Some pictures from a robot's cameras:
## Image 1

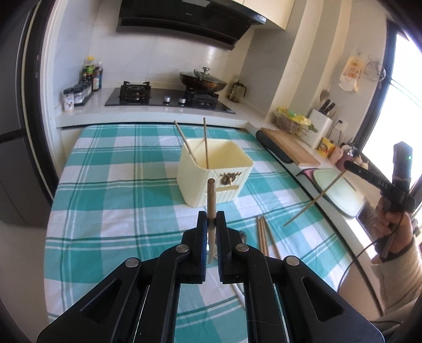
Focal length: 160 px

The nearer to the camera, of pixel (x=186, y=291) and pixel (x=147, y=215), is pixel (x=186, y=291).
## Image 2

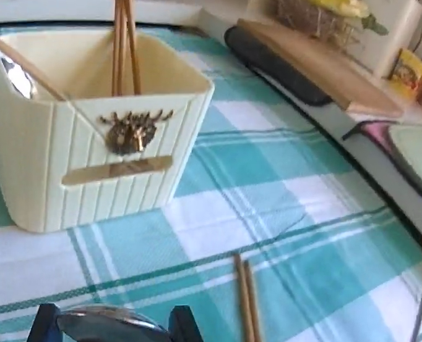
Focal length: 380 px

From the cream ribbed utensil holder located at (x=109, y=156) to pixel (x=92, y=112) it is 2 in.
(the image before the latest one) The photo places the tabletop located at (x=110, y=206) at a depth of 13 in.
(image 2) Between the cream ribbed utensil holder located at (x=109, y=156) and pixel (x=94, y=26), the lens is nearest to the cream ribbed utensil holder located at (x=109, y=156).
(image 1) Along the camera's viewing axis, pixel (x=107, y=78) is 34 in out.
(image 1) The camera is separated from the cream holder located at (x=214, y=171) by 13 in.
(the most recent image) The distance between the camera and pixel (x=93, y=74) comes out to 14 in.
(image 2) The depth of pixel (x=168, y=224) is 14 in.
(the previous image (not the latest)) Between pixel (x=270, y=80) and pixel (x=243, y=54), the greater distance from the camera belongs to pixel (x=243, y=54).
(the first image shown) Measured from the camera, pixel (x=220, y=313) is 9 in away.
